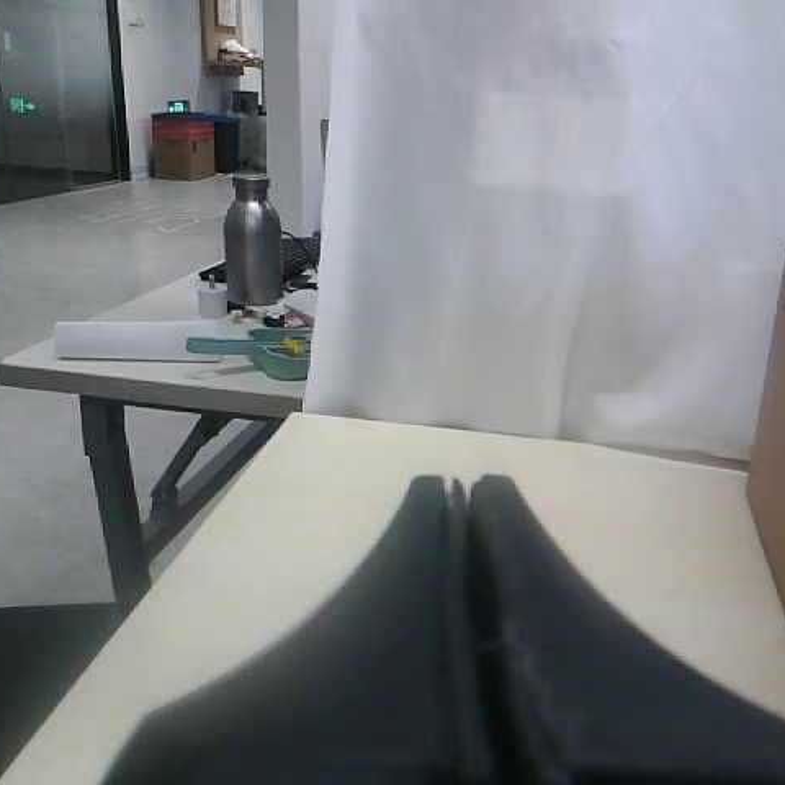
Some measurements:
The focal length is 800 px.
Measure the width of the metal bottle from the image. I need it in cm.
6.4 cm

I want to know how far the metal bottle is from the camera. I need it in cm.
94.6 cm

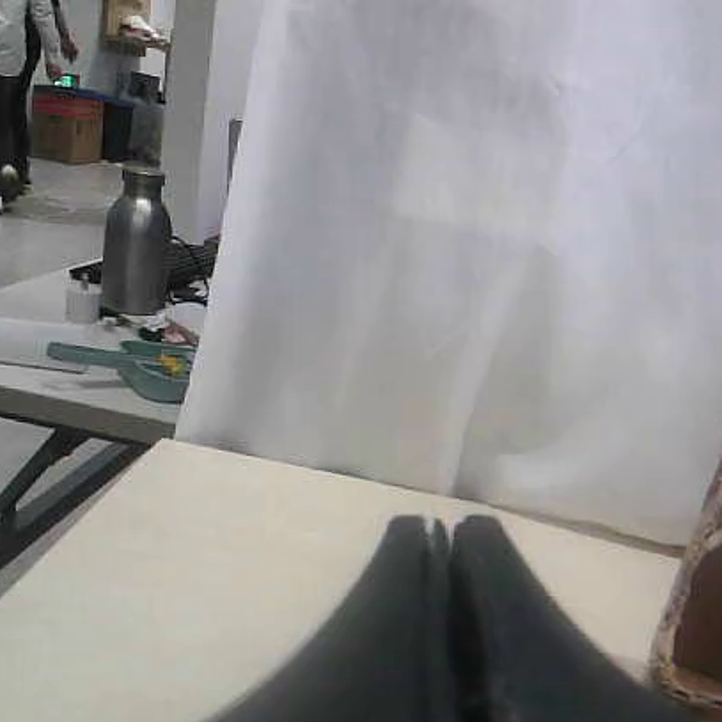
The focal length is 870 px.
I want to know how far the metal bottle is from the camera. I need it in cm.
92.1 cm

